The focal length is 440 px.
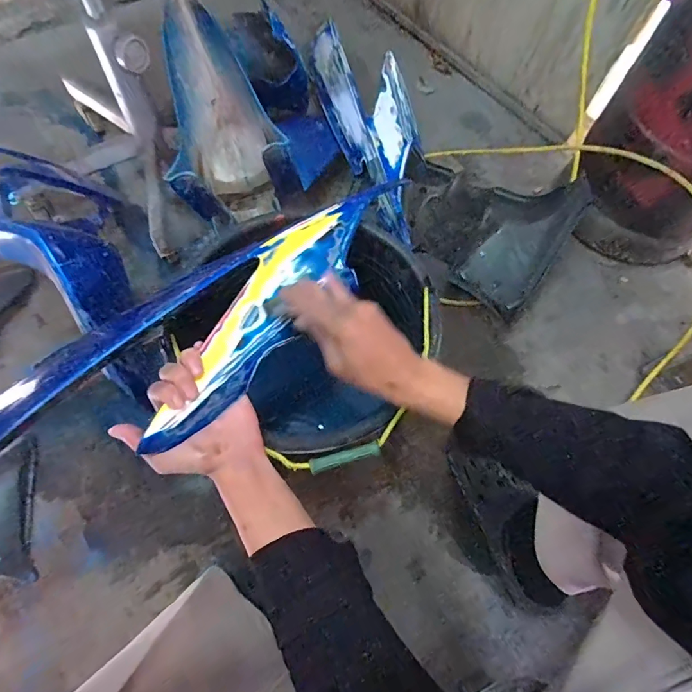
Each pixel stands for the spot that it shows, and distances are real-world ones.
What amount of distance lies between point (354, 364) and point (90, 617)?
567mm

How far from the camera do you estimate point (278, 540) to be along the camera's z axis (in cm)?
40.3

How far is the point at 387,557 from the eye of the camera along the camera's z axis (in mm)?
678

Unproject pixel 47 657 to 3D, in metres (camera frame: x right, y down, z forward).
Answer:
(-0.414, 0.432, 0.609)

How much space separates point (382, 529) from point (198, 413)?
403 millimetres

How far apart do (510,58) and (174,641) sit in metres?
1.29

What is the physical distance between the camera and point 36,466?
0.69 m

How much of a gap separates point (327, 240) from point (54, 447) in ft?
1.82

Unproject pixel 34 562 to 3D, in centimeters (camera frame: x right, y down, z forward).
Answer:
(-46.1, 32.1, 64.9)

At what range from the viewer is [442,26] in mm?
1174

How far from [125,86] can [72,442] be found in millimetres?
618

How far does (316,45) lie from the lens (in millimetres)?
1028

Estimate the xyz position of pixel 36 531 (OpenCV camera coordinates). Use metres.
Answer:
(-0.469, 0.282, 0.664)

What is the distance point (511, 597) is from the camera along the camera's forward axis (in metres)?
0.64

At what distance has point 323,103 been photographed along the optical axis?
0.96m

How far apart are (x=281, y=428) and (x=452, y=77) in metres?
1.11

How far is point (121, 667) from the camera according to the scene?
13.12 inches

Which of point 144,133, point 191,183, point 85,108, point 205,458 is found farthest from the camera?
point 85,108

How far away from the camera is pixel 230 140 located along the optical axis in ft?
2.80

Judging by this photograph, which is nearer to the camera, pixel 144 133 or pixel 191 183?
pixel 191 183

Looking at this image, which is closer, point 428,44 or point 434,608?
point 434,608

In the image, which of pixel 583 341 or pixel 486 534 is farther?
pixel 583 341

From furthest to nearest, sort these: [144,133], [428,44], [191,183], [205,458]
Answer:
1. [428,44]
2. [144,133]
3. [191,183]
4. [205,458]
